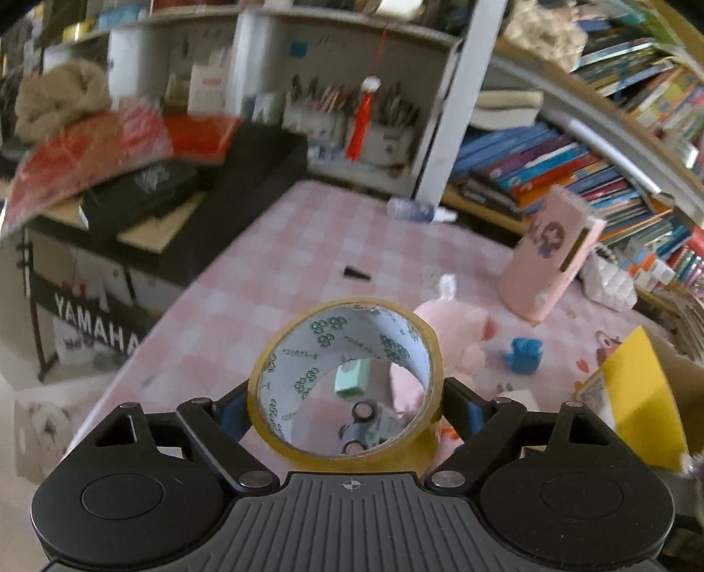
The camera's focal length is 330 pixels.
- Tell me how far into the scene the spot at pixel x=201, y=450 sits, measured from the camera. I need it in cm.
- 6.9 centimetres
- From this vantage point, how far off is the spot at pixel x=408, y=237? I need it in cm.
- 46.6 centimetres
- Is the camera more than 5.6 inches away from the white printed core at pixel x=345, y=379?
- yes
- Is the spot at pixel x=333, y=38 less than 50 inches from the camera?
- yes
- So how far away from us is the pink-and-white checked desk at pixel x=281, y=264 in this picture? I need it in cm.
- 35.9 centimetres
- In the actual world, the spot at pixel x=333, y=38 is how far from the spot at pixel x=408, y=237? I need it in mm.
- 566 millimetres
